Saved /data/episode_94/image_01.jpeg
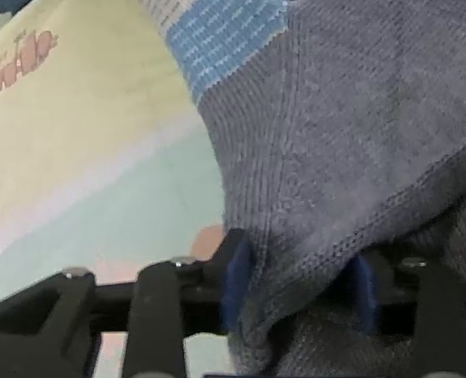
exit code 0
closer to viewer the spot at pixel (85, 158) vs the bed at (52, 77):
The spot at pixel (85, 158)
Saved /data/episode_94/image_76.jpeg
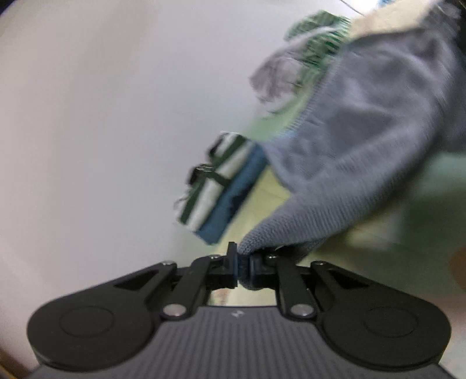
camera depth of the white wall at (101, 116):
0.512 m
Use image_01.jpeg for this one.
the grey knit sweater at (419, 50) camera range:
0.153 m
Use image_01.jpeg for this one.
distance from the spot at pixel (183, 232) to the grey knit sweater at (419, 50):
0.122 m
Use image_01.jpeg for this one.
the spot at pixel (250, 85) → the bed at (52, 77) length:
0.228 m
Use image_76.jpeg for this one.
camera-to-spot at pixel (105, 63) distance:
0.472 m
